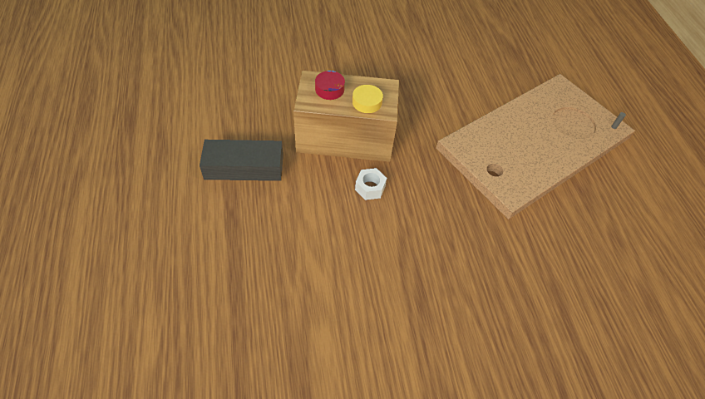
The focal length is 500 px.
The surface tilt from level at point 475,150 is 0°.
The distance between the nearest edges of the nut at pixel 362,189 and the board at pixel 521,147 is 7.3 cm.
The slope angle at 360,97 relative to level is 1°.
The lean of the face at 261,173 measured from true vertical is 0°.
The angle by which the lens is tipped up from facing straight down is 35°.
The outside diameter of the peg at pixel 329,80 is 2.7 cm.
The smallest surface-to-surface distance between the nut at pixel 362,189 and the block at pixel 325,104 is 2.1 cm.
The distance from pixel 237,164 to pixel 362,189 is 11.8 cm.
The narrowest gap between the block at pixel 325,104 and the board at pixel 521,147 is 4.6 cm.
